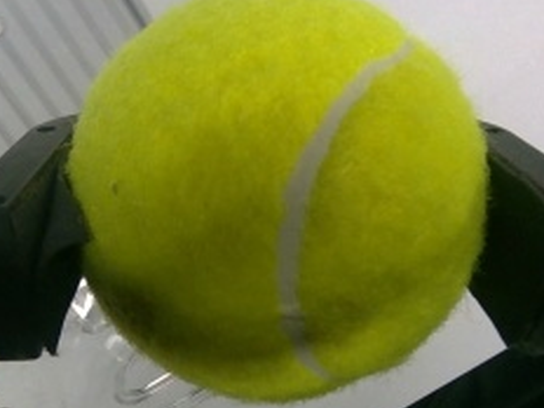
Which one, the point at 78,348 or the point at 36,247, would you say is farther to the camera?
the point at 78,348

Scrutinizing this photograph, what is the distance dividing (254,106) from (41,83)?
14.4 cm

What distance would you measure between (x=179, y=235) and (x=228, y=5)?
0.120ft

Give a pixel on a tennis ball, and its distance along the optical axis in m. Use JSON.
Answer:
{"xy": [277, 191], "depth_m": 0.069}

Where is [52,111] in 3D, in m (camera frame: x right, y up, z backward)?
(-0.083, 0.035, -0.185)

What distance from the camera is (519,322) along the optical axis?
3.53 inches

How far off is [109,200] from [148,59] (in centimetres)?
2.3

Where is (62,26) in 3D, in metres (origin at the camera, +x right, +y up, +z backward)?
(-0.076, 0.065, -0.177)

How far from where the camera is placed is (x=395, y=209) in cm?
7.2

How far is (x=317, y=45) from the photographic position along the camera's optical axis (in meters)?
0.072

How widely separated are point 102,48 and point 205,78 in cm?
13.0

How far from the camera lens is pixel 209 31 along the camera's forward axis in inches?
2.94

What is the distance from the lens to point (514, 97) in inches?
9.03

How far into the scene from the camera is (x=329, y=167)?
0.069 meters

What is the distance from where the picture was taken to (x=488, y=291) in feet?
0.324

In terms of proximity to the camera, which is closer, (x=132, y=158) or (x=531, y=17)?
(x=132, y=158)

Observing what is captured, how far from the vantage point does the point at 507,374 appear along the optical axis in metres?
0.339
